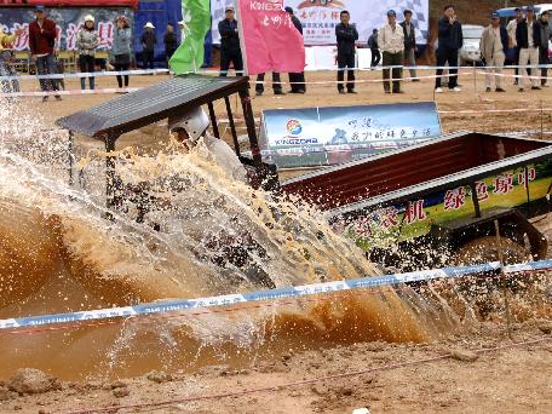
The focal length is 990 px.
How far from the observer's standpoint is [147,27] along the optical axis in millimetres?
23326

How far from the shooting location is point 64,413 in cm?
496

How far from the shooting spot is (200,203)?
20.7 ft

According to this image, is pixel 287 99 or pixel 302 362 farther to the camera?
pixel 287 99

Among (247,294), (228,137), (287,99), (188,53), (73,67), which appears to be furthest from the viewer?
(73,67)

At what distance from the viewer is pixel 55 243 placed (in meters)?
6.46

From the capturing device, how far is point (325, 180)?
8.46 meters

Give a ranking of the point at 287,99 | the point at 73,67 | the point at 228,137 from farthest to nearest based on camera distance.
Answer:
the point at 73,67 > the point at 287,99 > the point at 228,137

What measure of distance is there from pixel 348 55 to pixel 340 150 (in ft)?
27.2

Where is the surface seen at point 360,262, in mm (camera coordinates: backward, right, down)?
(-6680, 567, 371)

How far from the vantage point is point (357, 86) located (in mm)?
21948

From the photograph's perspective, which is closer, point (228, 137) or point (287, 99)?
point (228, 137)

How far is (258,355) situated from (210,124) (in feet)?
5.40

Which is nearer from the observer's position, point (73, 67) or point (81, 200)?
point (81, 200)

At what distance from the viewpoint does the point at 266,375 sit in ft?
18.0

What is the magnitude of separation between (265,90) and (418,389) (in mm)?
15824

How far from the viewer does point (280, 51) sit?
925 cm

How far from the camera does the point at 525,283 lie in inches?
304

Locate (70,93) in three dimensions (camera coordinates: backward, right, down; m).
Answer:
(-17.12, -3.52, -1.94)

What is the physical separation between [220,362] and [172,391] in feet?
3.17

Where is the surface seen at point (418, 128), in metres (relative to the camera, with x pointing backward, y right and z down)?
(-13.18, 1.89, -1.04)

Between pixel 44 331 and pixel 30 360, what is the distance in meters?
0.40

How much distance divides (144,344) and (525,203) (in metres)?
3.39
